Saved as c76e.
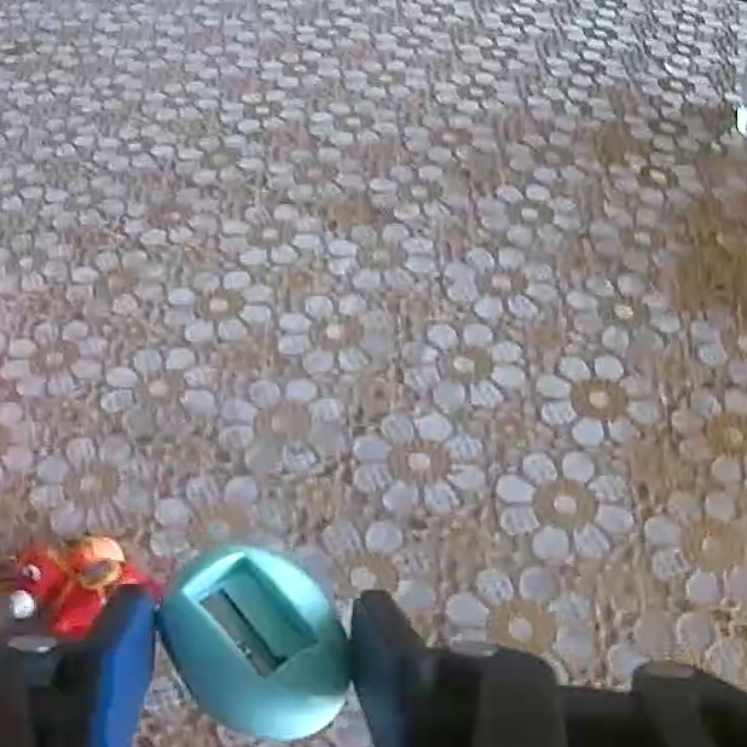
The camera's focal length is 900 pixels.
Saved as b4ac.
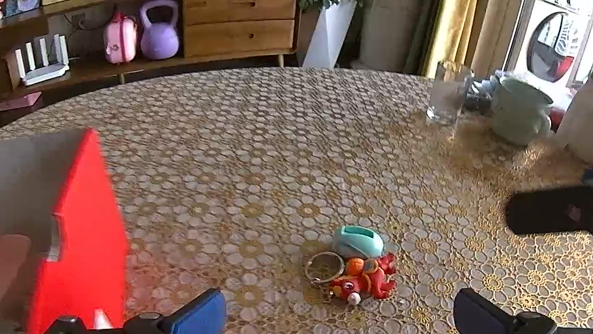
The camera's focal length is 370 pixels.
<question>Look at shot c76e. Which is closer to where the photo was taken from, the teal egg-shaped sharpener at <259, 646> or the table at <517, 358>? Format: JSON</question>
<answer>{"estimate": "teal egg-shaped sharpener"}</answer>
